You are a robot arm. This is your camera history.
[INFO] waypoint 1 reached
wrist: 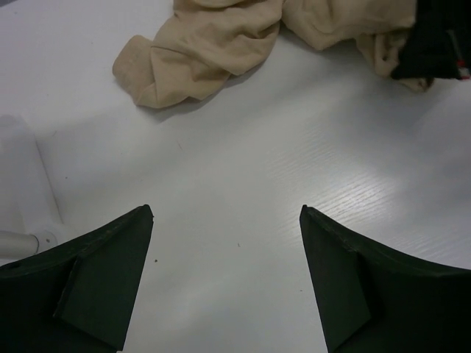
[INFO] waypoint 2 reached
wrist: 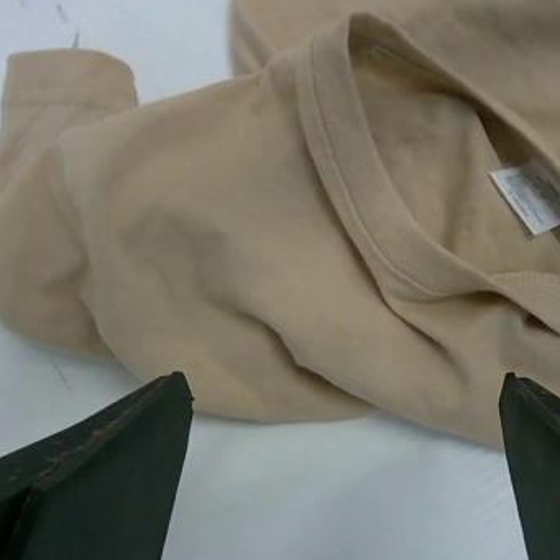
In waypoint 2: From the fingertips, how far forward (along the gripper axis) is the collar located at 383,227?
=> Around 0.098 meters to go.
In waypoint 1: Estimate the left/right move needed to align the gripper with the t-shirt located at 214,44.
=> Estimate: 0.020 meters left.
